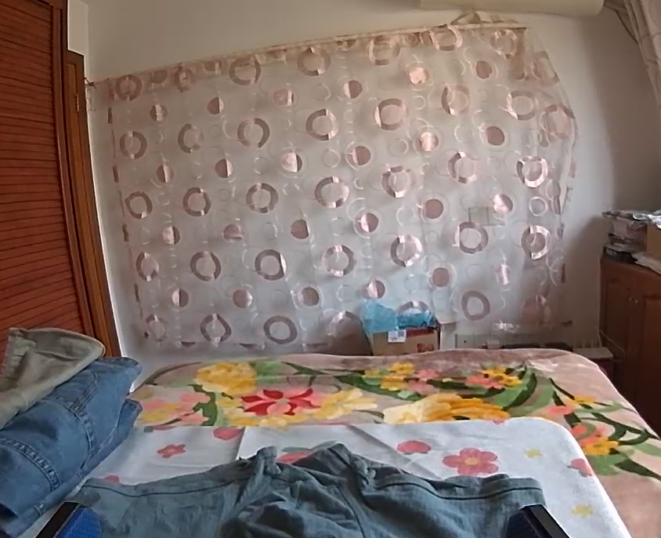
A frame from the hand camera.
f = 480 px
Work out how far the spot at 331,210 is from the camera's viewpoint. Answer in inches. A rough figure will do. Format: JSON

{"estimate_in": 79}

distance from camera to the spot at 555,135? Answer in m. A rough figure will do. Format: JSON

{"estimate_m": 1.83}

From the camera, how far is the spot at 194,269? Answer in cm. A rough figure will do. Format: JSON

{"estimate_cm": 212}

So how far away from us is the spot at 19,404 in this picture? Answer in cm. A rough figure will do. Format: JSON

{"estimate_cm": 24}

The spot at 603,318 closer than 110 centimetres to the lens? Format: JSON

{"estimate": false}

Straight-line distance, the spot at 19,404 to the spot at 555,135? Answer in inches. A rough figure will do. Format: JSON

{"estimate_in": 80}

